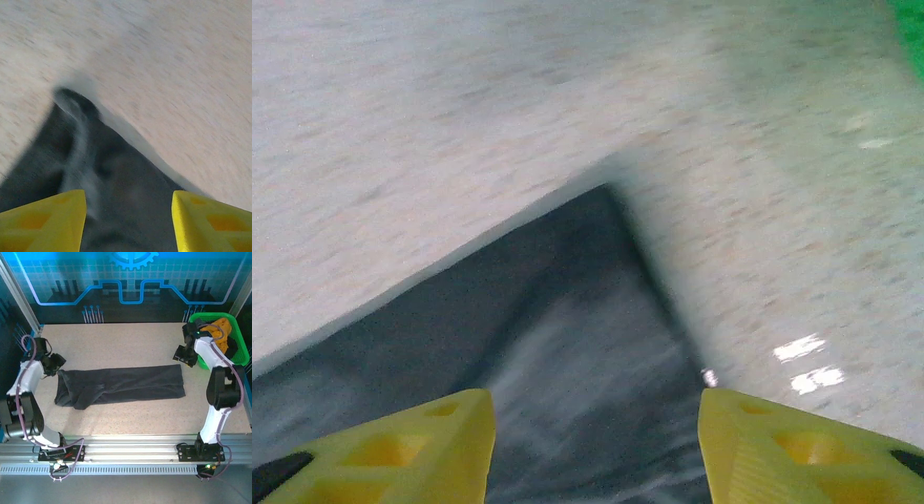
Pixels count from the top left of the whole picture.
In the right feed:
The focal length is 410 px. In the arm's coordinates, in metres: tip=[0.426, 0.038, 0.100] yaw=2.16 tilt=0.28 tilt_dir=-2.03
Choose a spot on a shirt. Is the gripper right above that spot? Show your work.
Shirt: pixel (567, 315)
Going straight down, the gripper lands at: (623, 291)
Gap right in the picture ≈ -0.026 m
Gap up in the picture ≈ -0.013 m
Picture right, in the arm's axes = (cos(yaw), sin(yaw)) = (cos(2.16), sin(2.16)) = (-0.556, 0.831)
Picture up, in the arm's axes = (-sin(yaw), cos(yaw)) = (-0.831, -0.556)
Move = gap right * picture right + gap up * picture up = -0.026 * (-0.556, 0.831) + (-0.013) * (-0.831, -0.556) = (0.025, -0.014) m
New position = tip + move = (0.426, 0.038) + (0.025, -0.014) = (0.451, 0.024) m
Distance to move = sqrt(0.025^2 + (-0.014)^2) = 0.029 m
Lined up (within 0.02 m)? 0.029 >= 0.02, so no
